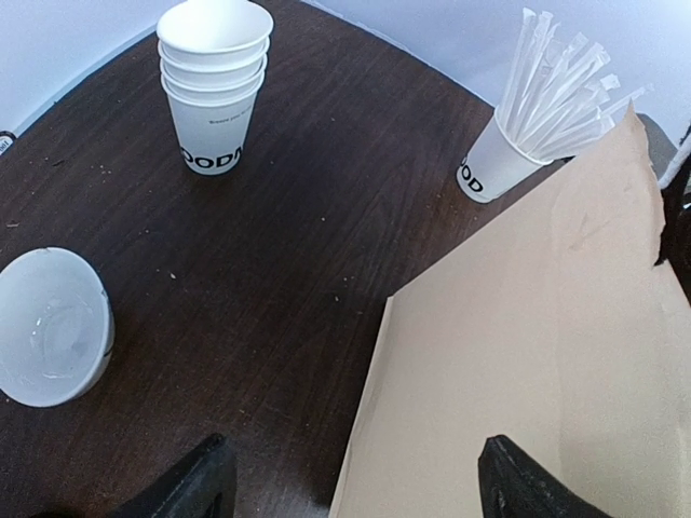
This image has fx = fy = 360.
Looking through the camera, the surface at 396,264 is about 0.37m away.
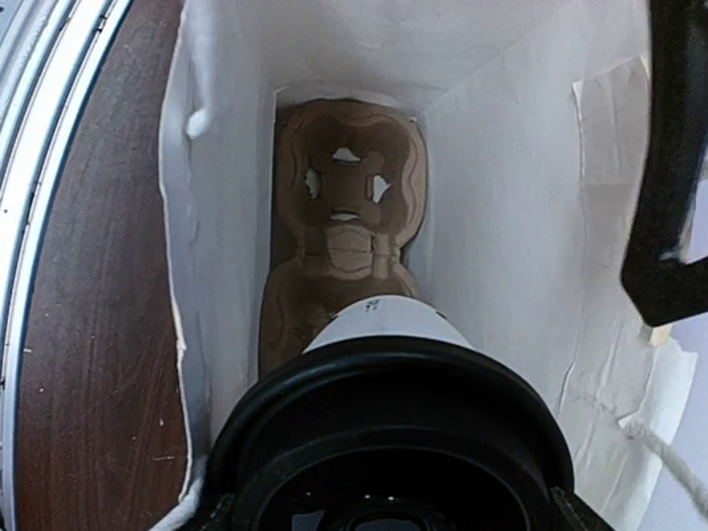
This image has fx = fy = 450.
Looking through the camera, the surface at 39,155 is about 0.27m away.
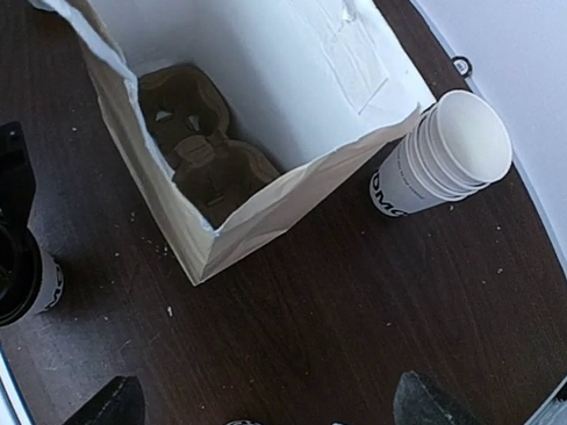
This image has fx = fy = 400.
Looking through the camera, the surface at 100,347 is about 0.34m away.
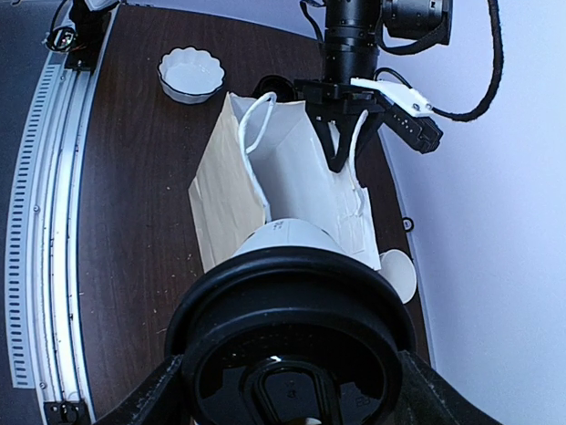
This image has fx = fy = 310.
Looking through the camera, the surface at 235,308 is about 0.08m away.
